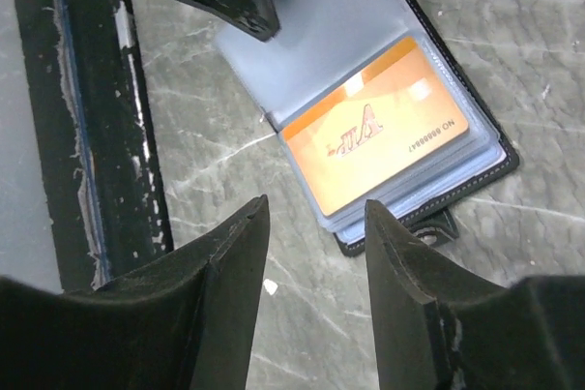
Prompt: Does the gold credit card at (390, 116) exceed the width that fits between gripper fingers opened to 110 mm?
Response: no

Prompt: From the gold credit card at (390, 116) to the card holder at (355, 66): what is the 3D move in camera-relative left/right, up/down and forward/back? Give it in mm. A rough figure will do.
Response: left 16, up 27 and forward 14

